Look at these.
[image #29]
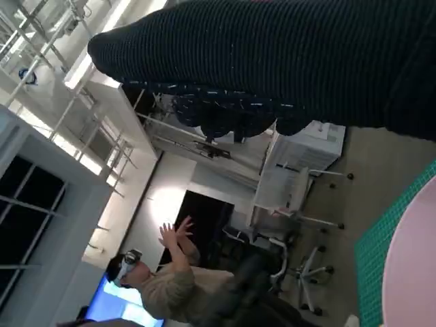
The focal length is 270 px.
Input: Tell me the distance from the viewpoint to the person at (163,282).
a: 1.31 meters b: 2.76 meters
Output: a
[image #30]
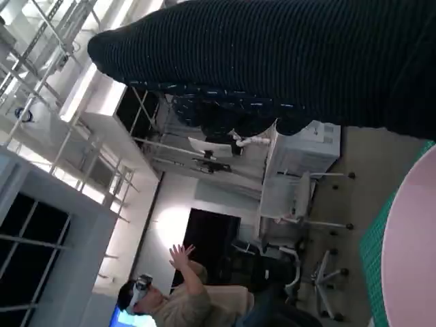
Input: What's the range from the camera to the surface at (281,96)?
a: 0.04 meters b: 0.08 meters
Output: b
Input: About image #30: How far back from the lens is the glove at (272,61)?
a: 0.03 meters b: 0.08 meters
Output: b
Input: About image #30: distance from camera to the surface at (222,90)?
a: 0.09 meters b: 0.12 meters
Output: a
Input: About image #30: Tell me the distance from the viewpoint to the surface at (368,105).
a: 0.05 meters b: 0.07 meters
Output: b
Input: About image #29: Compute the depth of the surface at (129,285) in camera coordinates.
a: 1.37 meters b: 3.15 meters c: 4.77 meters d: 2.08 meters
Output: a
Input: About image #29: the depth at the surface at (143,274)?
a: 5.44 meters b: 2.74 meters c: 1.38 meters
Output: c
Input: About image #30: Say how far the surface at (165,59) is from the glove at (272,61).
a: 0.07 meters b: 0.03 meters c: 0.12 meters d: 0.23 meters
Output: b
